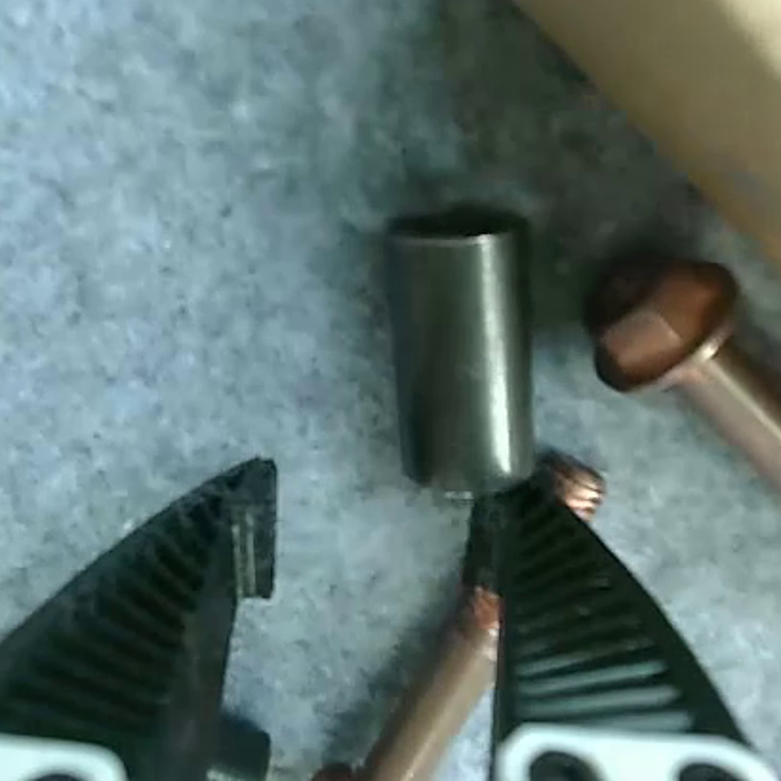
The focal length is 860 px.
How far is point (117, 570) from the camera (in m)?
0.099
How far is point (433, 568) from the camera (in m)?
0.131
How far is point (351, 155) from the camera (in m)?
0.113
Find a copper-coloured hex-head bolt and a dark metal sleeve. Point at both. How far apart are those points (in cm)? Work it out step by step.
Copper-coloured hex-head bolt: pixel (751, 420), depth ≈ 11.5 cm
Dark metal sleeve: pixel (461, 355), depth ≈ 10.6 cm
Difference across the image ≈ 4.1 cm
Depth difference = 11.5 - 10.6 = 0.9 cm
Straight-line distance = √(difference across the image² + depth difference²) = √(4.1² + 0.9²) = 4.2 cm
